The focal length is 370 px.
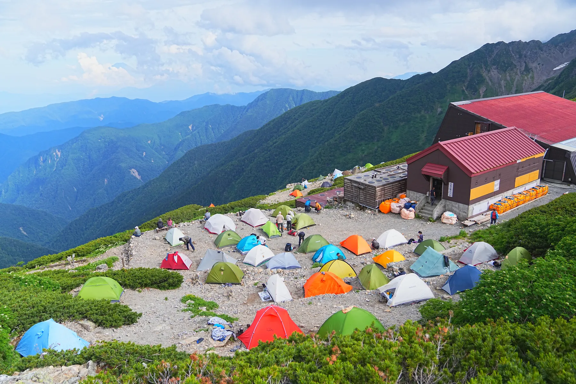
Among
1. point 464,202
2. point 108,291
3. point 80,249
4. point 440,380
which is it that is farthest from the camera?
point 80,249

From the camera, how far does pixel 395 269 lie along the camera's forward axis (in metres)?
18.8

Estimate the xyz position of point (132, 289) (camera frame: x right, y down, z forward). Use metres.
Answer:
(-7.77, 4.89, 18.52)

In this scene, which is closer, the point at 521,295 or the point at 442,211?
the point at 521,295

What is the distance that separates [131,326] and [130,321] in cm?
24

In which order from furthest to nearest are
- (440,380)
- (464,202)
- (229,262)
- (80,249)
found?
(80,249) → (464,202) → (229,262) → (440,380)

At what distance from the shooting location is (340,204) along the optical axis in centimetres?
3306

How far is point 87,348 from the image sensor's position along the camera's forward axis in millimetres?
10594

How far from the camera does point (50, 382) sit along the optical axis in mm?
8844

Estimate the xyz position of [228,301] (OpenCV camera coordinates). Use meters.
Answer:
(-2.77, 5.09, 17.20)

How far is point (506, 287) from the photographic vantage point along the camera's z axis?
970 cm

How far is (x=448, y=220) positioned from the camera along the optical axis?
26156 millimetres

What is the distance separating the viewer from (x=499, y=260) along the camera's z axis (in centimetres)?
1812

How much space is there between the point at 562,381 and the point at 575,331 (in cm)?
171

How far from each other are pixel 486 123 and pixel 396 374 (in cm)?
3724

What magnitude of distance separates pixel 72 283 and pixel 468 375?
1856cm

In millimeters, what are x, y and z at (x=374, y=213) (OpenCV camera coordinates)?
(6935, 1756, 29672)

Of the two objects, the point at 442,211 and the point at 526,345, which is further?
the point at 442,211

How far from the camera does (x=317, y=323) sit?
13.8 metres

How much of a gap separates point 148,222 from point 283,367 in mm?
41890

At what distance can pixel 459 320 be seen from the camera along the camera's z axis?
1021cm

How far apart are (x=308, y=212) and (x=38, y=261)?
24.1 meters
